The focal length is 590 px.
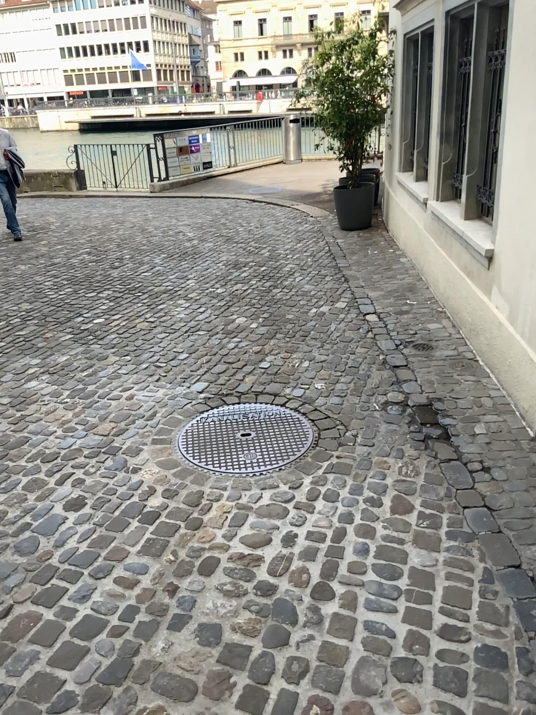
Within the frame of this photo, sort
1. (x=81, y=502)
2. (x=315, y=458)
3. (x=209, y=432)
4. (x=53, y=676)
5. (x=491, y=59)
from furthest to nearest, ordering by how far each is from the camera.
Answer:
(x=491, y=59), (x=209, y=432), (x=315, y=458), (x=81, y=502), (x=53, y=676)

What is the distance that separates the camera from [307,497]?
2.52 metres

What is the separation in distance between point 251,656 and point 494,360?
93.5 inches

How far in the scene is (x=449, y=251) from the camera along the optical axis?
4.50 metres

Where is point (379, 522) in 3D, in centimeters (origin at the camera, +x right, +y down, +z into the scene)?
(45, 68, 234)

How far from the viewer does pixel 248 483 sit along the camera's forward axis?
264 centimetres

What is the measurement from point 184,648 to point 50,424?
5.79 ft

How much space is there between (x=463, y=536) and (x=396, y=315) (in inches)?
103

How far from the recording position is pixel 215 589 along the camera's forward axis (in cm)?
203

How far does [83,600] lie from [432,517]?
134 cm

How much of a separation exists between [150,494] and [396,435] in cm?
124

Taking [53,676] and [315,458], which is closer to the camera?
[53,676]

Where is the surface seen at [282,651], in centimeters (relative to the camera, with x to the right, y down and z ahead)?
(5, 90, 178)

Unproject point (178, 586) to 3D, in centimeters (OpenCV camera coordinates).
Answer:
(-30, 81, 204)

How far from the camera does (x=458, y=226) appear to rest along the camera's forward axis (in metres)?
4.50

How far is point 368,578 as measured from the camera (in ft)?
6.74

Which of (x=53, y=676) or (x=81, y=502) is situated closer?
(x=53, y=676)

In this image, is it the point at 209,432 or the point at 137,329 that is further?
the point at 137,329

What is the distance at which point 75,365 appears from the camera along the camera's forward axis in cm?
395

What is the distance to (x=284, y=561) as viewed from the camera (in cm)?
215

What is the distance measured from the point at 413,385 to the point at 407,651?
1.91 m

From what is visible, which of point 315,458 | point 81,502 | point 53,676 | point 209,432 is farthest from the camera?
point 209,432

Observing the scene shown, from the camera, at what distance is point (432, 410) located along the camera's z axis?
3.20m
